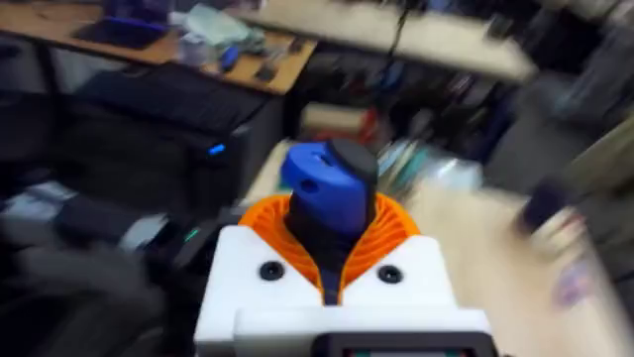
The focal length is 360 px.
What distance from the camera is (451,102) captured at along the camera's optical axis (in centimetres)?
229.1

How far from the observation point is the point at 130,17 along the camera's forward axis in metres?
1.723

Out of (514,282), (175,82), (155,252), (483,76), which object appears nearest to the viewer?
(155,252)

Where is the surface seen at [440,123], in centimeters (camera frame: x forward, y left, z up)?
(232.4, -76.3, 31.9)

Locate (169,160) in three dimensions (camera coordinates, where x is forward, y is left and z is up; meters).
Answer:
(2.292, 0.958, 0.083)

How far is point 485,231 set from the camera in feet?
2.685

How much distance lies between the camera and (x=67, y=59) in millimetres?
2243

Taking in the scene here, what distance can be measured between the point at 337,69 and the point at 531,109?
2118 mm

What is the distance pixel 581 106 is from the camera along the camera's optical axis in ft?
10.162

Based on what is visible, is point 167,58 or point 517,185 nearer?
point 167,58

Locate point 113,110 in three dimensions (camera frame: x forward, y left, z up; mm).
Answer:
(995, 572, 172)

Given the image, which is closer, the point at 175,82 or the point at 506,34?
the point at 175,82

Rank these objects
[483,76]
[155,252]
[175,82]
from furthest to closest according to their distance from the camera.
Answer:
[483,76] > [175,82] > [155,252]

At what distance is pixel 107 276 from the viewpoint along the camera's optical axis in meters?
0.469

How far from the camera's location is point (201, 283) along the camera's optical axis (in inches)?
16.70

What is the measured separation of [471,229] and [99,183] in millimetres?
2017

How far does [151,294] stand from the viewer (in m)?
0.455

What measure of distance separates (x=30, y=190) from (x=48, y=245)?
72 millimetres

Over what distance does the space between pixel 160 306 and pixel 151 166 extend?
1.972m

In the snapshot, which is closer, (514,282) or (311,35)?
(514,282)

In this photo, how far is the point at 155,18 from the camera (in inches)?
67.68

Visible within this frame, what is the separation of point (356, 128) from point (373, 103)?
123.6cm

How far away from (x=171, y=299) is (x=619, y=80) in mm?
3671
